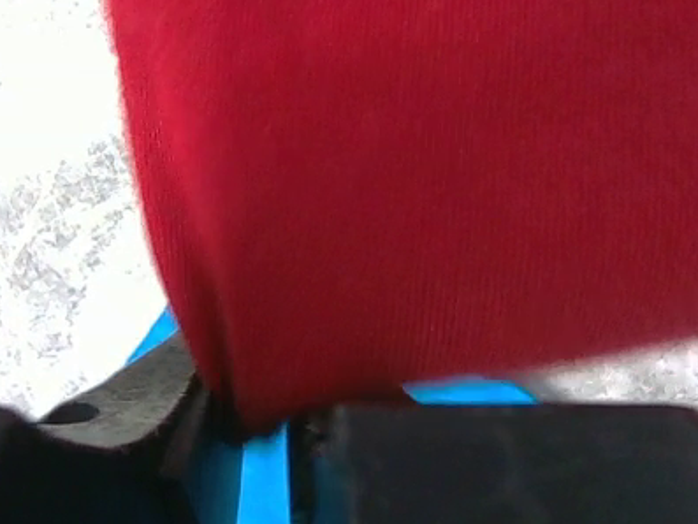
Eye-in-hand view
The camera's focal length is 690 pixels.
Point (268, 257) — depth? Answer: 0.130m.
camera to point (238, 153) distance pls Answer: 0.131m.
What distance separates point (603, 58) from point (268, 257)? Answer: 0.074m.
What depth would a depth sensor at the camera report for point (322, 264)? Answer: 0.131m.
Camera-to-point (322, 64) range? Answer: 0.132m.
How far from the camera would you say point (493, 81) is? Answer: 0.132m.
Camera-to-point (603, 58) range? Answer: 0.132m.
